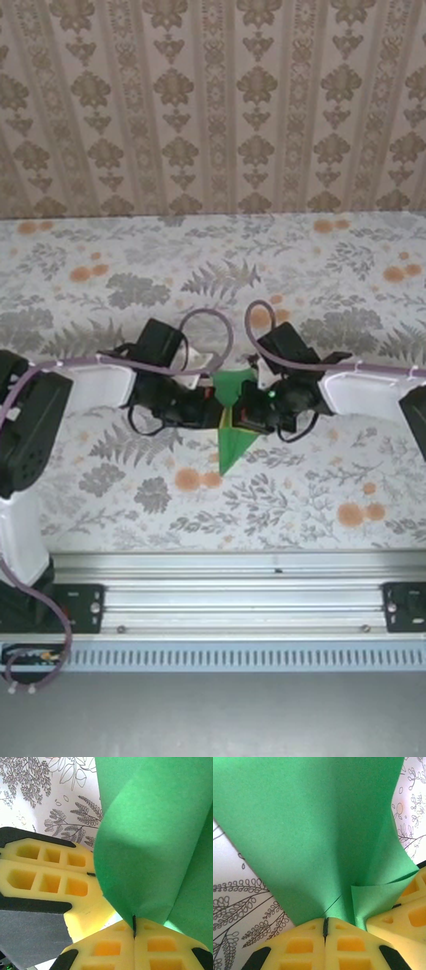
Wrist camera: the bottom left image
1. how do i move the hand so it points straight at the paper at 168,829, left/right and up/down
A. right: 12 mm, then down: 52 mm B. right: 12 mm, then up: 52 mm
B
